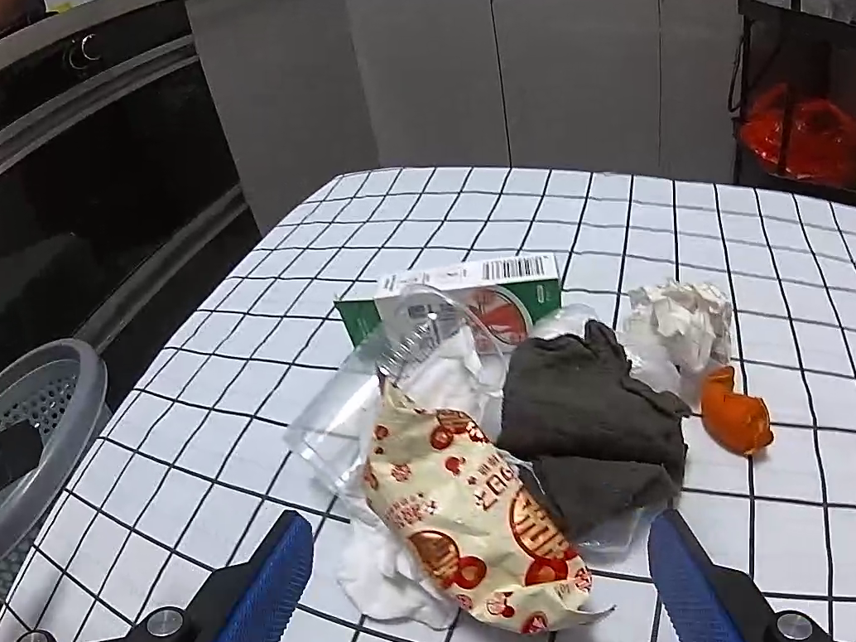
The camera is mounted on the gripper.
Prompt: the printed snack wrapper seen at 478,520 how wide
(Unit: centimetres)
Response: 4.5 cm

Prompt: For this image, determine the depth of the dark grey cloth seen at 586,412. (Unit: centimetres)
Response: 20.0 cm

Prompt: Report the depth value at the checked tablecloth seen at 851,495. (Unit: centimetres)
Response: 19.7 cm

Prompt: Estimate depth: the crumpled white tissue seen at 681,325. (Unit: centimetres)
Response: 22.6 cm

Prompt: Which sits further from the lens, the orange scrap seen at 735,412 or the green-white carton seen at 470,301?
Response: the green-white carton

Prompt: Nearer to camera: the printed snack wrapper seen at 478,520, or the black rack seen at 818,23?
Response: the printed snack wrapper

